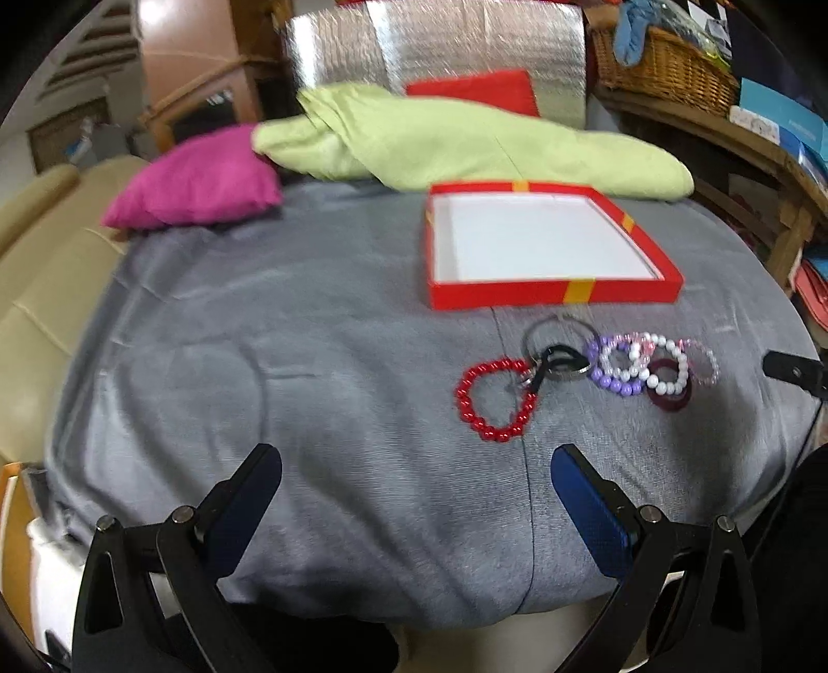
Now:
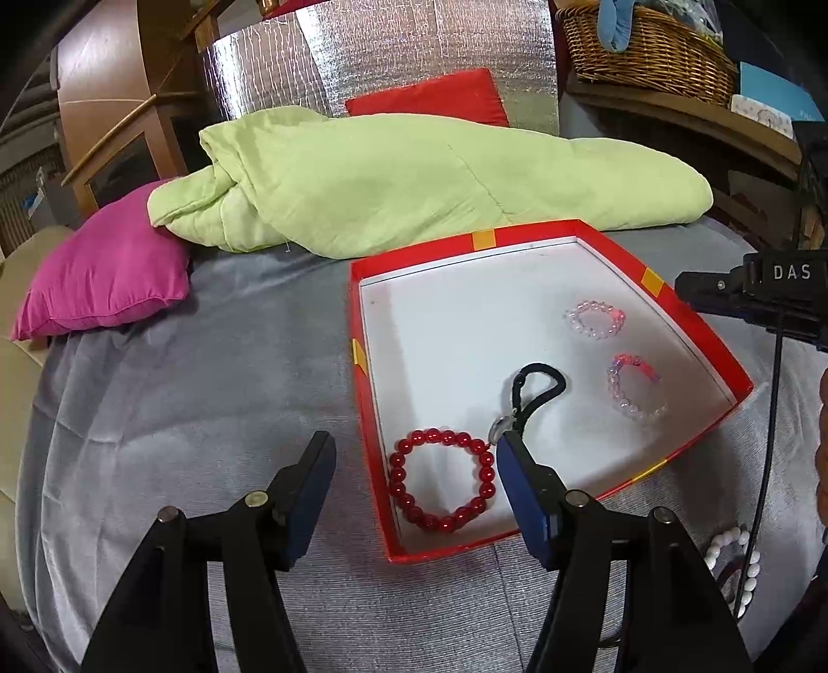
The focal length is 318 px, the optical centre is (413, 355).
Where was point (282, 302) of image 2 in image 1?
[360, 211]
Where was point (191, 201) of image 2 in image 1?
[294, 137]
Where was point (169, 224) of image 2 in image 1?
[271, 151]
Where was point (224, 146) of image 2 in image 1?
[325, 104]
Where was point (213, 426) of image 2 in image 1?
[310, 266]
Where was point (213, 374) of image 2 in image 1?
[307, 245]
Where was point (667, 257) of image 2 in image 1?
[642, 216]
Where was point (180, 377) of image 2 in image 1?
[275, 249]
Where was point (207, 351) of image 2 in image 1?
[299, 236]
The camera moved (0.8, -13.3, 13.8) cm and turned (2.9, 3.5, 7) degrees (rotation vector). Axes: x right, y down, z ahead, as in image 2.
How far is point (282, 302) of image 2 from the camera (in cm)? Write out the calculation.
In image 1: (360, 211)
Lens distortion: too large to triangulate
Depth by eye: about 34.1 cm
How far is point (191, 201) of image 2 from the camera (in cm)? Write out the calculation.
In image 1: (294, 137)
Lens distortion: too large to triangulate
Depth by eye: about 30.4 cm
